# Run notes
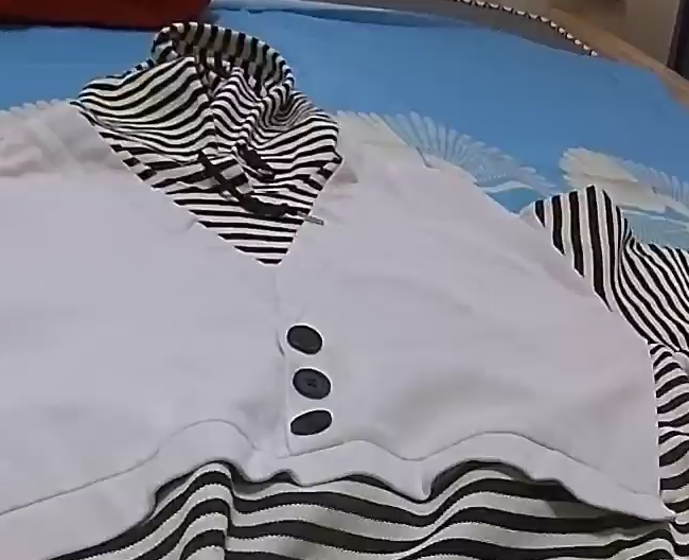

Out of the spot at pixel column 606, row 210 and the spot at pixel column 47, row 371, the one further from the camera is the spot at pixel column 606, row 210.
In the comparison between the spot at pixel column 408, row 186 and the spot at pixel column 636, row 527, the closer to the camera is the spot at pixel column 636, row 527.
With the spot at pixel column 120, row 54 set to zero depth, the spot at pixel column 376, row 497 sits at -562 mm.
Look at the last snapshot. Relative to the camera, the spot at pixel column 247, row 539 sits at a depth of 305 mm.
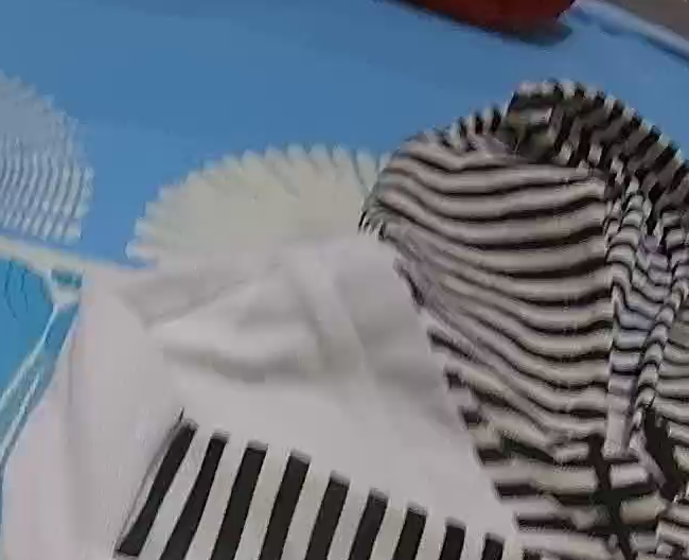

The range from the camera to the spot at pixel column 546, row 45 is 729 mm.
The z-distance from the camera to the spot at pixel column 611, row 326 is 381 mm.
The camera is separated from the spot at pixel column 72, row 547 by 241 mm.
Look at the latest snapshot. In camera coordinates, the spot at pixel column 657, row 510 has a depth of 311 mm.
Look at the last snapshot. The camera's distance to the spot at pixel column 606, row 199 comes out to 410 mm.
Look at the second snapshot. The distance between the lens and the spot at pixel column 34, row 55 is 482 mm.
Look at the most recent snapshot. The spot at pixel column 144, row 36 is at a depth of 534 mm.
